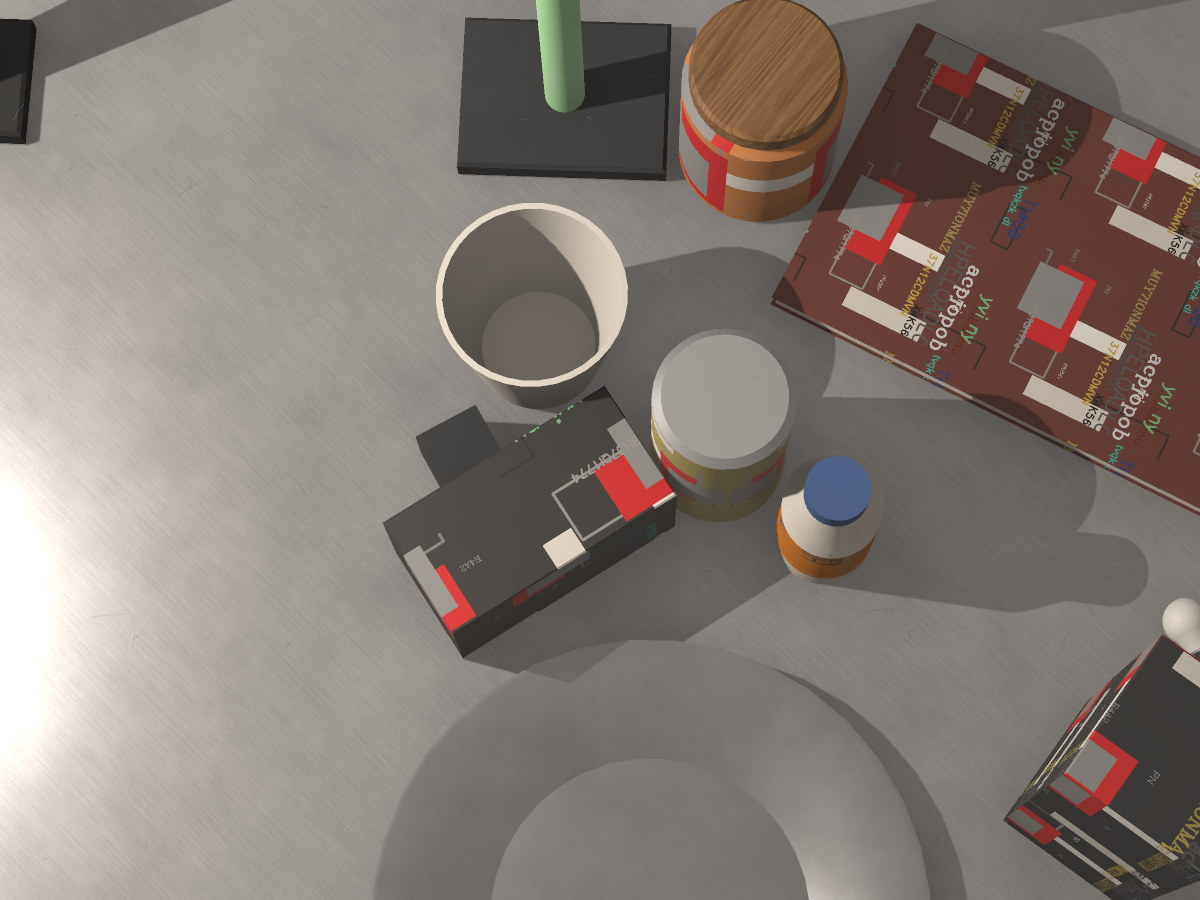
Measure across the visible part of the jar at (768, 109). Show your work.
Physical span ≈ 7.7 cm
Opposite edges: (680, 106), (842, 113)
Span in the image = sqrt((842 - 680)^2 + (113 - 106)^2) = 162 px
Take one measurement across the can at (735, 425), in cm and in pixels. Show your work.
Physical span ≈ 6.4 cm
Opposite edges: (651, 425), (793, 425)
Span in the image = 793 - 651 = 142 px
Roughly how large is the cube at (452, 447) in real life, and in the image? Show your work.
Physical span ≈ 3.4 cm
Opposite edges: (426, 462), (488, 428)
Span in the image = sqrt((488 - 426)^2 + (462 - 428)^2) = 71 px
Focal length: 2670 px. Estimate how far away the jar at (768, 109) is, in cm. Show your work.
Distance from the camera = focal length * physical span / span in the image = 2670 * 7.7 / 162 = 126.9 cm
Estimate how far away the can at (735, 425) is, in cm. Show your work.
Distance from the camera = focal length * physical span / span in the image = 2670 * 6.4 / 142 = 120.3 cm
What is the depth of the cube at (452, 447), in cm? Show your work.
Distance from the camera = focal length * physical span / span in the image = 2670 * 3.4 / 71 = 127.9 cm
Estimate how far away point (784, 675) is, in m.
1.28
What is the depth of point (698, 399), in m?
1.21
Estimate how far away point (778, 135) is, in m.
1.24
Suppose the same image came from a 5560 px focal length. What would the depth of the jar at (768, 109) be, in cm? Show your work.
Distance from the camera = focal length * physical span / span in the image = 5560 * 7.7 / 162 = 264.3 cm
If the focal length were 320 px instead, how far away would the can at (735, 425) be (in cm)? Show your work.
Distance from the camera = focal length * physical span / span in the image = 320 * 6.4 / 142 = 14.4 cm
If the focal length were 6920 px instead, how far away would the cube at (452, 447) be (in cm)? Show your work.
Distance from the camera = focal length * physical span / span in the image = 6920 * 3.4 / 71 = 331.4 cm
